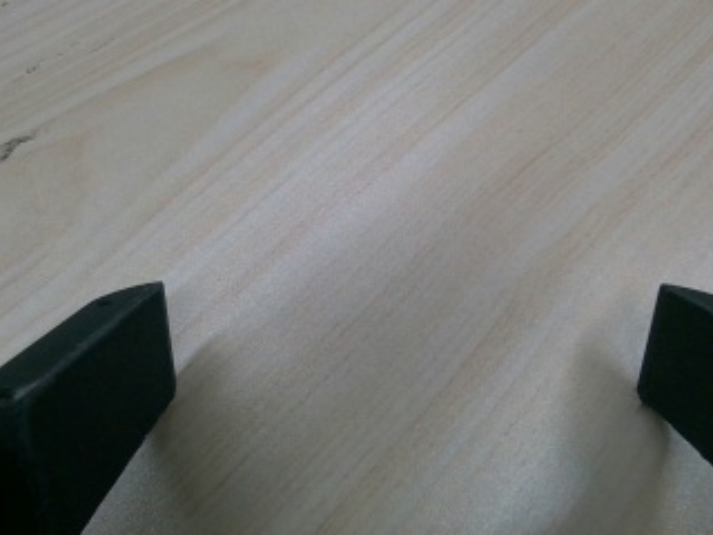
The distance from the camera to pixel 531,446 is 93 millimeters.
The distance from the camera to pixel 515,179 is 121 millimeters.
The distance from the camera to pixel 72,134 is 128 millimeters.
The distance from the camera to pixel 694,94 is 134 millimeters.
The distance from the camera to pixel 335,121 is 130 millimeters.
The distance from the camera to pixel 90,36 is 145 millimeters.
